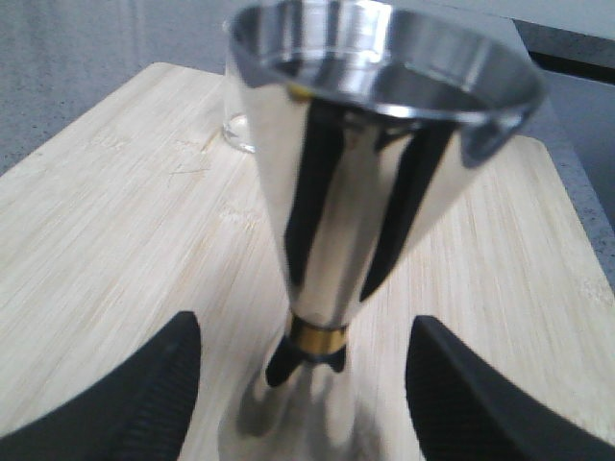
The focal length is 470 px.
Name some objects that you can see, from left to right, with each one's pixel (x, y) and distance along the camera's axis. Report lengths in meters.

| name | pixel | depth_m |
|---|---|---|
| clear glass cup | [234, 125] | 0.284 |
| silver metal jigger | [368, 120] | 0.057 |

